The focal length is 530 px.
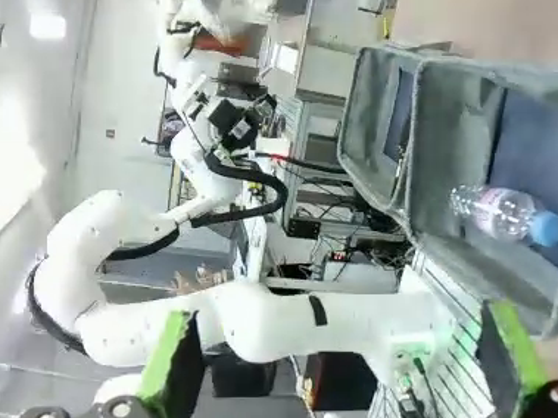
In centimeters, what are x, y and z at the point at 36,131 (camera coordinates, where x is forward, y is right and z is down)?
(410.2, -204.7, -60.5)

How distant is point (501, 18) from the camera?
1.973 ft

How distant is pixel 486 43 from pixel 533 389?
2.072 feet

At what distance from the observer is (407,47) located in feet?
2.393

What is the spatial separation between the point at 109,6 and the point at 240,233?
11.648 ft

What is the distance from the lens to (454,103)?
0.593 m

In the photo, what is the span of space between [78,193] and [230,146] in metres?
5.259

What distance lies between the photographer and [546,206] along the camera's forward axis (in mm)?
492

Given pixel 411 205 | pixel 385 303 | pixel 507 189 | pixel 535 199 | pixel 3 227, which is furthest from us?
pixel 3 227

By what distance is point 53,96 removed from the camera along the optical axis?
4.445m

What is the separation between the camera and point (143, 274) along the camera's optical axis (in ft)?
17.866

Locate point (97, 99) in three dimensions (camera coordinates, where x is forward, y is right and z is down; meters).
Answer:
(5.478, -1.993, -1.157)

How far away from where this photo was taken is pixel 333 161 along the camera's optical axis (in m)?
2.528

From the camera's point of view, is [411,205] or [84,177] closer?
[411,205]

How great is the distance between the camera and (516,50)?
0.571 meters

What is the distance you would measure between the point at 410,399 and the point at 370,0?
2.266 metres

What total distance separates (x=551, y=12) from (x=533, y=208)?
0.222m

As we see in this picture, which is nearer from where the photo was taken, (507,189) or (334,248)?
(507,189)

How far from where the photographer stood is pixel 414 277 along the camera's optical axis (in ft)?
3.426

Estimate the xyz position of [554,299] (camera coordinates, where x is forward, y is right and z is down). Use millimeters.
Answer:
(455, 260, 92)

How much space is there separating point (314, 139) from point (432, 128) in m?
2.326

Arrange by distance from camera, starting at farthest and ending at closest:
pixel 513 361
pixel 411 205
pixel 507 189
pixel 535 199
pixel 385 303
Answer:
1. pixel 385 303
2. pixel 411 205
3. pixel 507 189
4. pixel 535 199
5. pixel 513 361

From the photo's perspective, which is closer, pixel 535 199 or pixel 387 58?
pixel 535 199
